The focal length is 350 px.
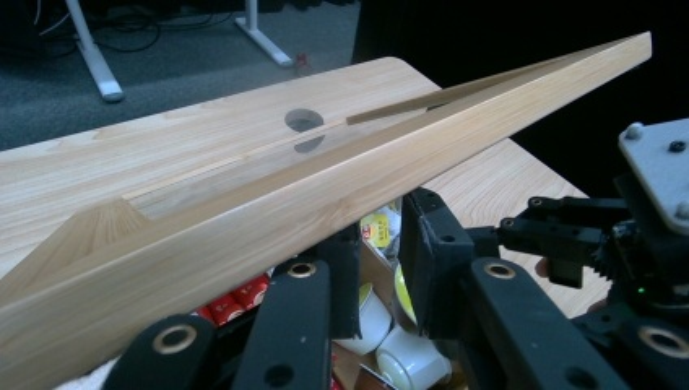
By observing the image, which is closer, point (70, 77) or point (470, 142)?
point (470, 142)

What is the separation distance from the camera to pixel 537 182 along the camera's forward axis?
0.454 metres

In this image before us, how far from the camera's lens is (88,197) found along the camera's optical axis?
326mm

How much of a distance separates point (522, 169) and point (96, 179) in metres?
0.495

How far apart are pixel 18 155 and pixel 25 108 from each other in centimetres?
126.7

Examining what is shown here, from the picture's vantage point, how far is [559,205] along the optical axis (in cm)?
19.5

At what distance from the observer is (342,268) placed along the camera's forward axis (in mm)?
81

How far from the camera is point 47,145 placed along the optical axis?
356 mm

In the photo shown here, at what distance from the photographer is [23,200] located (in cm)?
31.2

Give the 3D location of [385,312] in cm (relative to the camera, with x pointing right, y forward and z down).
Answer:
(3.1, 25.6, 8.7)

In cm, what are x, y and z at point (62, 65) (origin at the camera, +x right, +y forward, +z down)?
(-116.4, 144.8, -53.4)

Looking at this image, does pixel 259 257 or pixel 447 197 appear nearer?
pixel 259 257

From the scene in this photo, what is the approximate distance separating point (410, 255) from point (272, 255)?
0.127 ft

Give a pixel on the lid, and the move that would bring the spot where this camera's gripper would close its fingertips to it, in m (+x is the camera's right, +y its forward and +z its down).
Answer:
(325, 195), offset (-0.014, -0.039, -0.006)

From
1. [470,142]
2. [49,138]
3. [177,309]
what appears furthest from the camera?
[49,138]

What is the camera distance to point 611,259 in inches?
6.65

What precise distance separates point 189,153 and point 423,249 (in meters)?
0.359

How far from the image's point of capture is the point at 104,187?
33.6 cm
